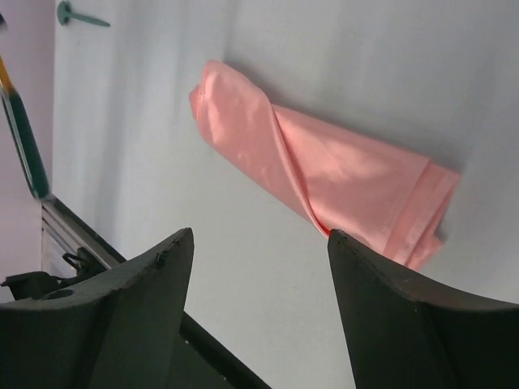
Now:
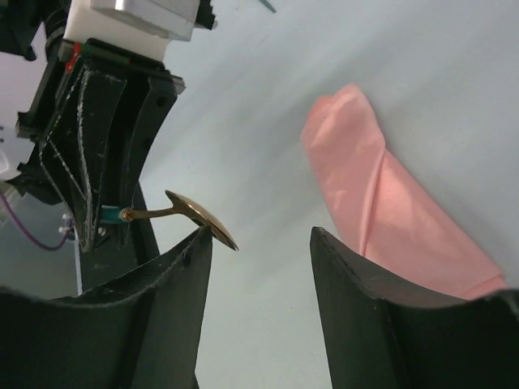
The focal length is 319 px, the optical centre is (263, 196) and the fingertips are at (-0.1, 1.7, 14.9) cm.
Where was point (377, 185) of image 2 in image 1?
[286, 143]
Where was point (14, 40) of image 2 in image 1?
out of view
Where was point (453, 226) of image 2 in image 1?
[369, 140]
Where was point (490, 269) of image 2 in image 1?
[420, 163]
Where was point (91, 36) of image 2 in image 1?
out of view
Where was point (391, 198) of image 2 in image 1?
[304, 148]
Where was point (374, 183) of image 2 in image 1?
[282, 144]
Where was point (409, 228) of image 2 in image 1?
[335, 168]
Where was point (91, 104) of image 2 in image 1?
out of view
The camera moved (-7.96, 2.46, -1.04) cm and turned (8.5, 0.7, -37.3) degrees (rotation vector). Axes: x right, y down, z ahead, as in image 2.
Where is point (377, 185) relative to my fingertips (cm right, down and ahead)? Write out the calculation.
Same point in image 1: (286, 143)
Lens distortion: small
Corrected for the turn = (286, 143) rotated by (-8.5, -0.7, 37.3) degrees = (294, 211)
Disparity in x = 294 - 377 = -83 px
Pixels from centre = 294 - 263 = 31 px
Depth = (focal length * move right - pixels from centre * move ahead) / disparity = (319 * (-7.96) - 31 * (-1.04)) / (-83) = (-2539.24 - (-32.24)) / (-83) = -2507 / (-83) = 30.2 cm
Right of the camera = (x - centre x) * depth / focal length = (377 - 263) * 30.2 / 319 = 10.8 cm
Down from the camera = (y - centre y) * depth / focal length = (185 - 196) * 30.2 / 319 = -1.0 cm
From the fingertips = (right, down, depth) - fingertips = (10.8, -1.0, 30.2) - (-0.1, 1.7, 14.9) = (10.9, -2.7, 15.3) cm
Between the fingers? no
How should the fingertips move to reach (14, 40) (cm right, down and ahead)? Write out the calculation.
Same point in image 1: out of view, so can't triangulate
Estimated depth ~ 23.1 cm
Right of the camera ~ -18.3 cm
Down from the camera ~ -11.5 cm
From the fingertips = (right, down, depth) - fingertips = (-18.3, -11.5, 23.1) - (-0.1, 1.7, 14.9) = (-18.2, -13.2, 8.2) cm
Between the fingers? no
